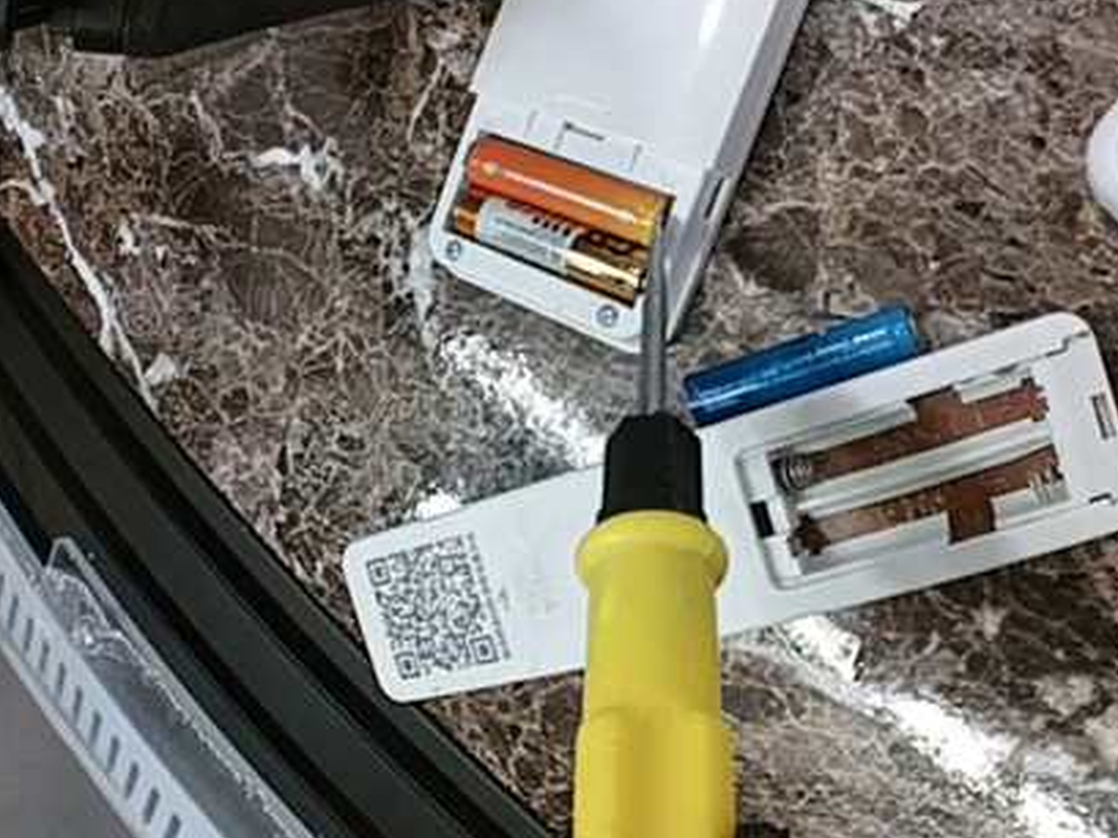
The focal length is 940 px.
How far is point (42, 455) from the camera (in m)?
0.259
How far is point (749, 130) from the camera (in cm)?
15.9
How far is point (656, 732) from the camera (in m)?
0.092
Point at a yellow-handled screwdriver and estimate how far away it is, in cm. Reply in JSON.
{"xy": [656, 803], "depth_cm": 8.6}
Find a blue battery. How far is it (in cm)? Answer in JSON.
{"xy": [875, 340], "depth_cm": 15.3}
